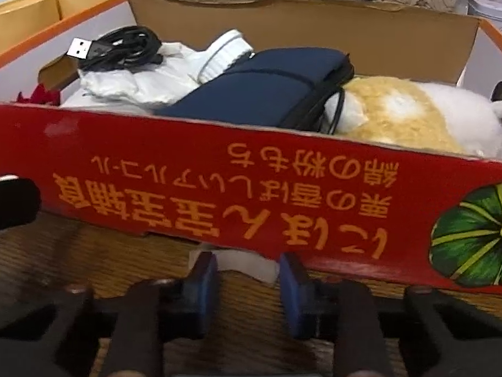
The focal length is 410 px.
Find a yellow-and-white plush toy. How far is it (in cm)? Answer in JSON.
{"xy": [394, 111], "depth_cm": 18.0}
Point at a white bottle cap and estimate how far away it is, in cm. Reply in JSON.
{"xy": [229, 46], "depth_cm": 24.2}
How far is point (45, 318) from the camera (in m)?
0.075
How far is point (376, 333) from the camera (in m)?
0.071
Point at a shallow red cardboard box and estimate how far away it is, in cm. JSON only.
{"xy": [358, 208], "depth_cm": 14.5}
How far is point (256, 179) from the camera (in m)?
0.149
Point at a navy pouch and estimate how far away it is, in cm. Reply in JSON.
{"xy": [284, 86], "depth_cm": 19.1}
